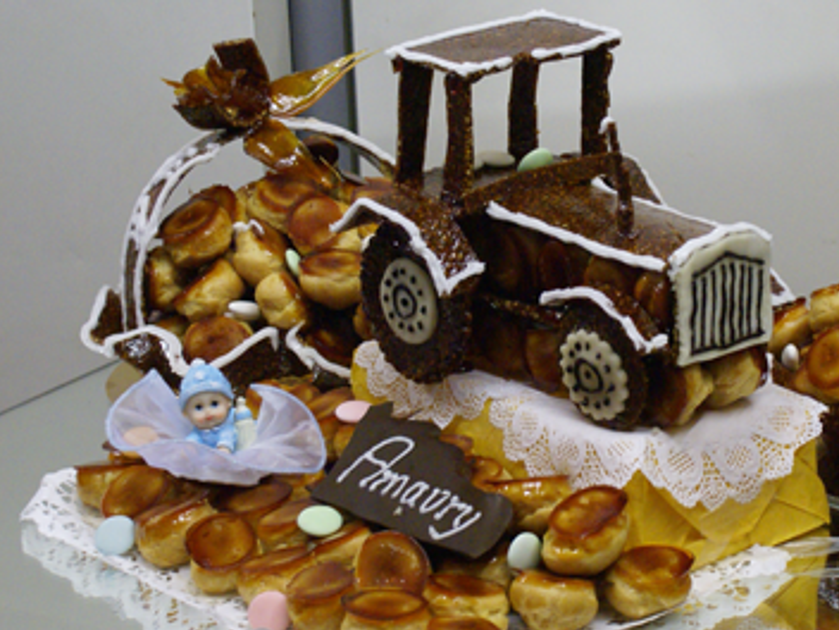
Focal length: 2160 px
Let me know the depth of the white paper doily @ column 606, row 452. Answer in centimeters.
Maybe 115 cm.
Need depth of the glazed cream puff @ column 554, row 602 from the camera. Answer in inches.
43 in from the camera.
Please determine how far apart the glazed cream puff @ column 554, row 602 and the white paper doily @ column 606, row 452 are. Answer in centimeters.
My estimate is 10 cm.
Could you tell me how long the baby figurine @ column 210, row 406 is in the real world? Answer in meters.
Maybe 0.06 m.
